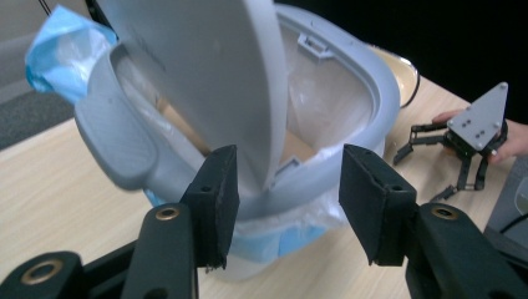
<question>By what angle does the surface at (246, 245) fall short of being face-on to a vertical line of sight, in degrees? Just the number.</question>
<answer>82</answer>
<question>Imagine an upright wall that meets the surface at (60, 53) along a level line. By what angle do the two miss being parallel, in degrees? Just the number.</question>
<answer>39</answer>
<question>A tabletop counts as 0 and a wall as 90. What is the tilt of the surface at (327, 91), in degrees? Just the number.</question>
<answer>85</answer>
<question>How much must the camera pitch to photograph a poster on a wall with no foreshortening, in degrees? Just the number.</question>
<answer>54</answer>
